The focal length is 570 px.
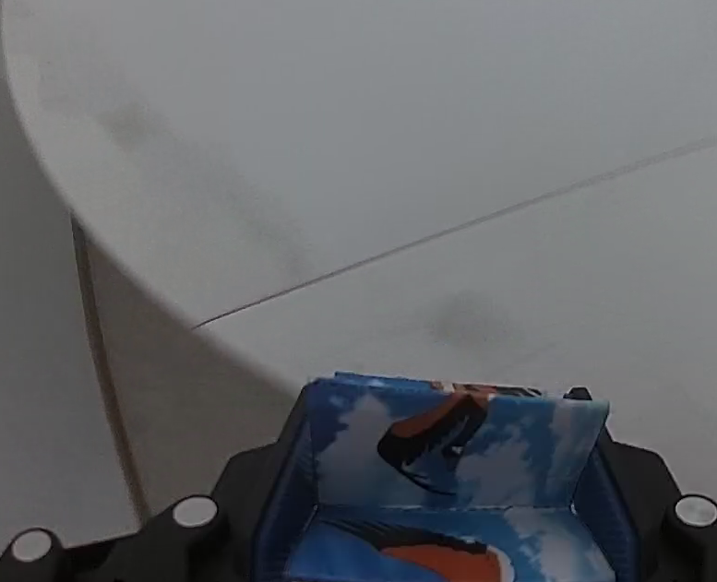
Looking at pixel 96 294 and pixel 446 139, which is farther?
pixel 96 294

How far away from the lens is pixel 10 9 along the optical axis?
322 millimetres

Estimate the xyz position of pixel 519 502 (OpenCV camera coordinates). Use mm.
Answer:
(29, 40, 99)

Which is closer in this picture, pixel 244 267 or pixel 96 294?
pixel 244 267

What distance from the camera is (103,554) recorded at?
0.08m

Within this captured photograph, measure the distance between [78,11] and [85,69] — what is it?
0.199ft

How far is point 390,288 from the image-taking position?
8.76 inches

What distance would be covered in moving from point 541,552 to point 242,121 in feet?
0.74

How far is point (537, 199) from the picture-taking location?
0.23 metres

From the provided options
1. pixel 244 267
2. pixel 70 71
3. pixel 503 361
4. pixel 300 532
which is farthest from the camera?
pixel 70 71

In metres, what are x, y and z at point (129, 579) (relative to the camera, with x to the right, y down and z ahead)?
(-0.033, 0.039, 0.067)

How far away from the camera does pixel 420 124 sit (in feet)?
0.80

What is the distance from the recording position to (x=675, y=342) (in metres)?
0.20

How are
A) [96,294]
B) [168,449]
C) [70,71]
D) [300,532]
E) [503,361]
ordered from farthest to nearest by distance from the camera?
[96,294] > [168,449] > [70,71] > [503,361] > [300,532]

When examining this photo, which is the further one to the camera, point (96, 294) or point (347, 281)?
point (96, 294)

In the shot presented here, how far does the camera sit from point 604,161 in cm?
22.9

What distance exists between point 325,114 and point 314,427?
0.604 feet

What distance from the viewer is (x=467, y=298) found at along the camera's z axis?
21.7cm

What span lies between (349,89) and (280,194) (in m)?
0.06

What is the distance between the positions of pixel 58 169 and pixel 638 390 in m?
0.29

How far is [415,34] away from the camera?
26.2 cm

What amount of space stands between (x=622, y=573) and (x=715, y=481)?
0.15 meters

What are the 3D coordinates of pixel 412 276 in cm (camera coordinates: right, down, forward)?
(2.1, -0.6, 22.3)
